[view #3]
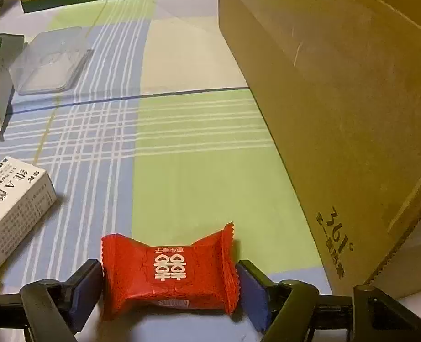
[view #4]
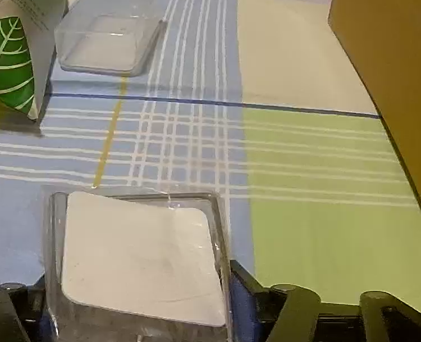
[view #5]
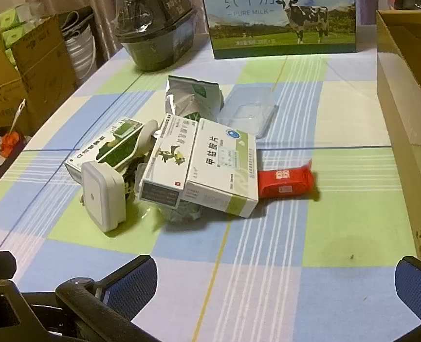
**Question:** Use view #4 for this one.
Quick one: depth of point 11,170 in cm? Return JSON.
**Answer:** {"result_cm": 20.0}

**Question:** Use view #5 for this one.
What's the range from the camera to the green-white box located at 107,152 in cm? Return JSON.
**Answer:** {"result_cm": 46.0}

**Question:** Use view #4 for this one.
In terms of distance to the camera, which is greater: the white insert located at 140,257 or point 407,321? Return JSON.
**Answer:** {"result": "white insert located at 140,257"}

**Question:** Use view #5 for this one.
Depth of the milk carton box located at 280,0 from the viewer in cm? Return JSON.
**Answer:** {"result_cm": 58.0}

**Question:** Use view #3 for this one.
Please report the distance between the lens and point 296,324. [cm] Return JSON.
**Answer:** {"result_cm": 7.4}

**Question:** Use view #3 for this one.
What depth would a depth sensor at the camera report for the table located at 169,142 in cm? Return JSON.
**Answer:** {"result_cm": 24.1}

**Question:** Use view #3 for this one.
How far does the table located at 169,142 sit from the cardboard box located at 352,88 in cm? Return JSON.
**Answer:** {"result_cm": 14.5}

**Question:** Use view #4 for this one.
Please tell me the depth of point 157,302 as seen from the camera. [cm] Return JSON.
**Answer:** {"result_cm": 11.5}

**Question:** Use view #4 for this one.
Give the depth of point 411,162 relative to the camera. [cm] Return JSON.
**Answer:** {"result_cm": 22.4}

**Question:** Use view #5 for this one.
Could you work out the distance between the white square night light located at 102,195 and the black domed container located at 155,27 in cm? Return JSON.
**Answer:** {"result_cm": 40.0}

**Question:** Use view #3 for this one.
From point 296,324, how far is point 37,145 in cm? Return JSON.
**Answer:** {"result_cm": 23.1}

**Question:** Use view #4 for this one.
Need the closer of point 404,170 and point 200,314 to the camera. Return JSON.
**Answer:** {"result": "point 200,314"}

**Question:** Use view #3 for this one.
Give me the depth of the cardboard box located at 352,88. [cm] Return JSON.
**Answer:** {"result_cm": 12.4}

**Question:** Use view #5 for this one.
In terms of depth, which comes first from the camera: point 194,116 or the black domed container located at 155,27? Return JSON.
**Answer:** {"result": "point 194,116"}

